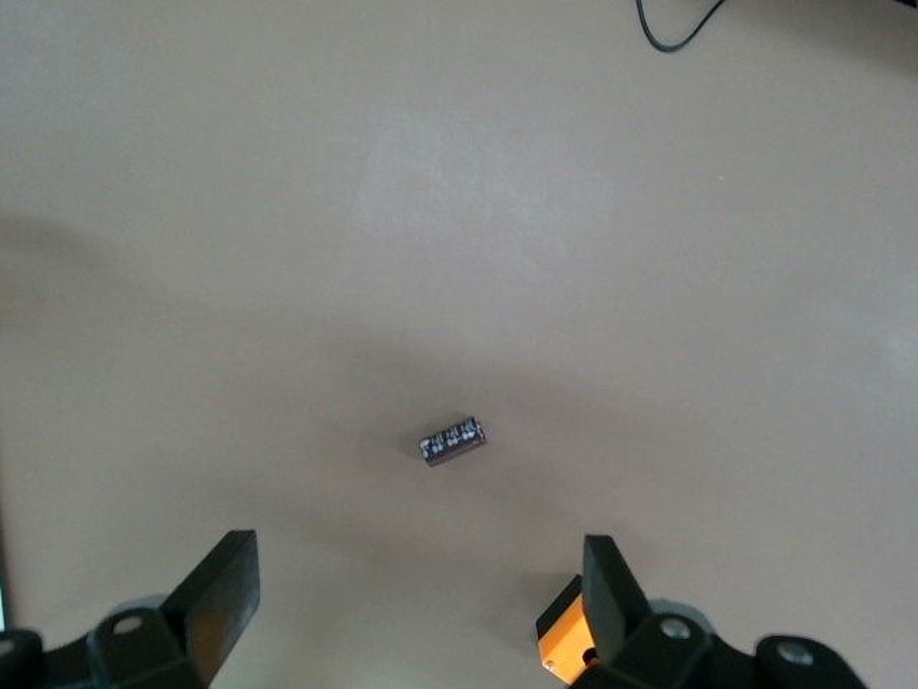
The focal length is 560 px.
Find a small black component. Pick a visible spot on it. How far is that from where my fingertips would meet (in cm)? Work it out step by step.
Where the fingertips would meet: pixel (426, 549), depth: about 16.4 cm
Small black component: pixel (451, 439), depth: about 55.2 cm
Ahead = object depth - fingertip depth = 55.2 - 16.4 = 38.8 cm
Right of the fingertips: about -0.1 cm
Down from the fingertips: about 3.3 cm
Total distance = sqrt(ahead^2 + right^2 + down^2) = sqrt(38.8^2 + (-0.1)^2 + 3.3^2) = 38.9 cm
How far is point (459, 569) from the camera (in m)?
0.597
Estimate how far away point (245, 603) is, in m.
0.140
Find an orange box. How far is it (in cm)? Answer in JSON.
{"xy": [561, 638], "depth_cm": 54.3}
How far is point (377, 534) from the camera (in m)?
0.593
